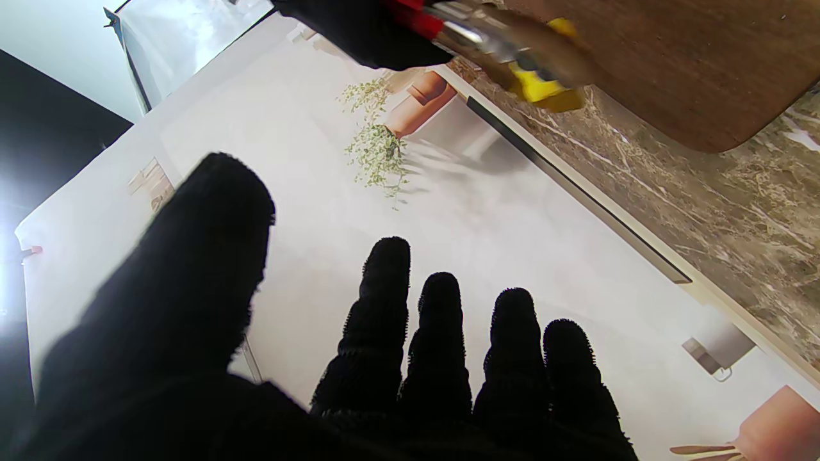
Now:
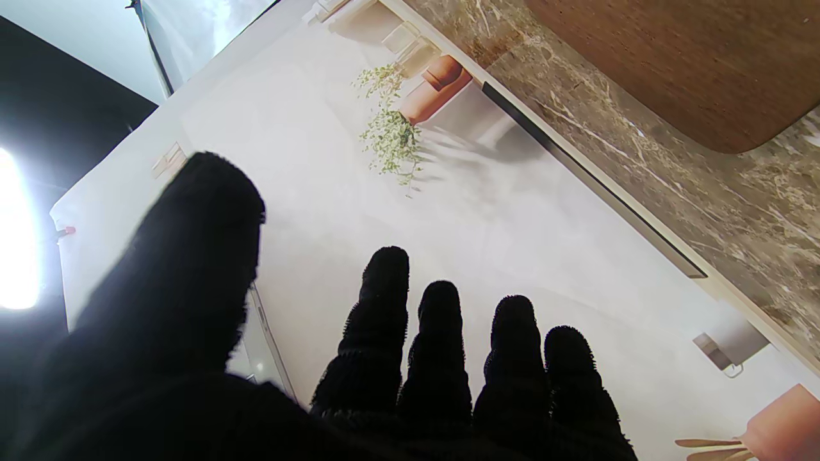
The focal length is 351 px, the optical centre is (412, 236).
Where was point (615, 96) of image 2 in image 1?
[599, 103]
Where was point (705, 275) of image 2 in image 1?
[689, 280]
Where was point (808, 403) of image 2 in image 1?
[796, 404]
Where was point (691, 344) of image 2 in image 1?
[680, 349]
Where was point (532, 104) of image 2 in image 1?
[516, 116]
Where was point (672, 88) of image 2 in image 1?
[656, 91]
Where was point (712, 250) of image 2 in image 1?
[697, 253]
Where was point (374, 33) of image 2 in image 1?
hidden
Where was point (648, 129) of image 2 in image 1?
[632, 134]
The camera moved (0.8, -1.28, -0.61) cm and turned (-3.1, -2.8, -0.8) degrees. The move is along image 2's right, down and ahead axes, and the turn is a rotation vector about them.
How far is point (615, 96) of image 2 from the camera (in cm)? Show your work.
In image 1: (599, 103)
Lens distortion: small
Without the rotation = (599, 103) rotated by (3.1, 2.8, 0.8) degrees = (628, 80)
Shift in y = 80 - 96 = -16 px
Pixels from centre = 80 - 236 = -156 px
Depth = (focal length * move down - pixels from centre * move ahead) / shift = (351 * (-1.28) - (-156) * (-0.61)) / (-16) = (-449.28 - 95.16) / (-16) = -544.44 / (-16) = 34.0 cm
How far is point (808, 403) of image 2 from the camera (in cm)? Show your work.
In image 1: (796, 404)
Lens distortion: too large to triangulate
Depth by eye: about 40.9 cm
